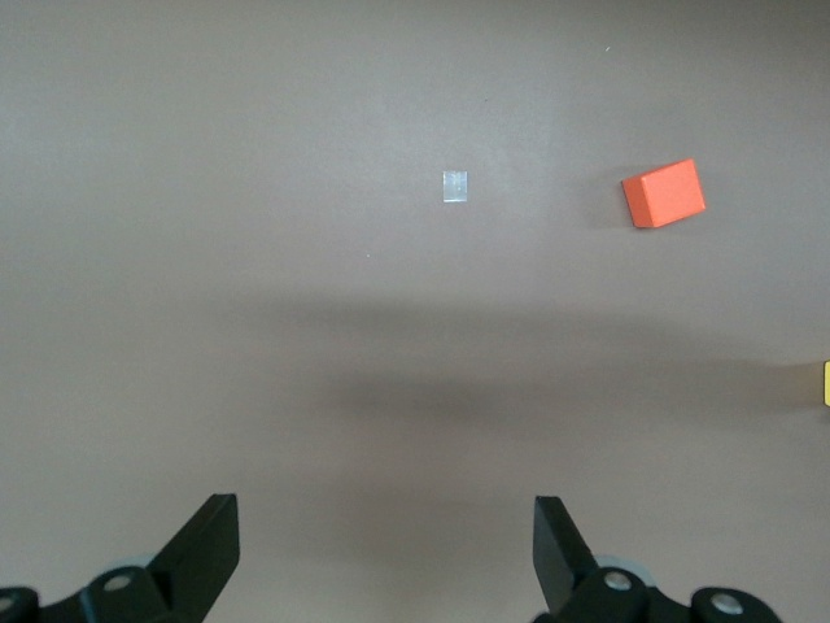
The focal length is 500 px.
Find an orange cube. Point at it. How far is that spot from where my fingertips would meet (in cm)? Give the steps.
Where the fingertips would meet: at (387, 507), depth ~ 16.4 cm
Orange cube: at (664, 195), depth ~ 45.7 cm
Ahead = object depth - fingertip depth = 45.7 - 16.4 = 29.3 cm
Right of the fingertips ~ 23.5 cm
Down from the fingertips ~ -17.4 cm
Distance = sqrt(ahead**2 + right**2 + down**2) = sqrt(29.3**2 + 23.5**2 + (-17.4)**2) = 41.4 cm
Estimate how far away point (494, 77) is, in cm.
48.0
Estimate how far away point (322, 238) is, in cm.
51.5
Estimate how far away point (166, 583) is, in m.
0.112
